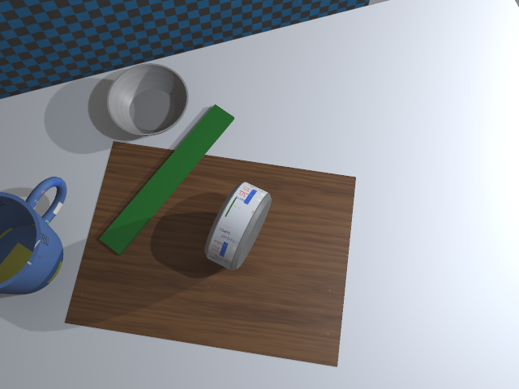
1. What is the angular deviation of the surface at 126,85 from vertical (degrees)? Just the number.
35
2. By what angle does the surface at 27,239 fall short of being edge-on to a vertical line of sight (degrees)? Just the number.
90
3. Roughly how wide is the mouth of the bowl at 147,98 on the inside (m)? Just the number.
0.09
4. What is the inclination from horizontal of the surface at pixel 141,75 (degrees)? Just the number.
56
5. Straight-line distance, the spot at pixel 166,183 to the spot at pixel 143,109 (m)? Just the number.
0.10
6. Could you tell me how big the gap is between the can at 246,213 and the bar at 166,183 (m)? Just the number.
0.07
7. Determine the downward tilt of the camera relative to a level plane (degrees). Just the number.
72
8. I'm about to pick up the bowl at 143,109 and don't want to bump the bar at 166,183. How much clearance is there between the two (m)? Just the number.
0.02
